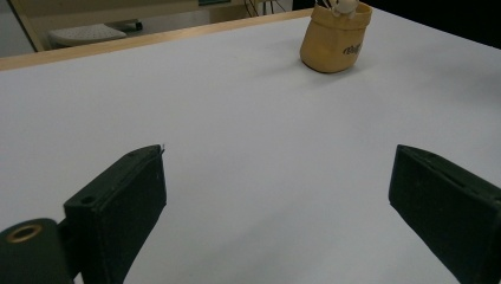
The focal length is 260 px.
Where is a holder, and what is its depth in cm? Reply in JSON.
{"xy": [333, 39], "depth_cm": 32.2}
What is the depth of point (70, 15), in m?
1.158
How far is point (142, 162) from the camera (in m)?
0.079
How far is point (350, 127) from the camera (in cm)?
27.0
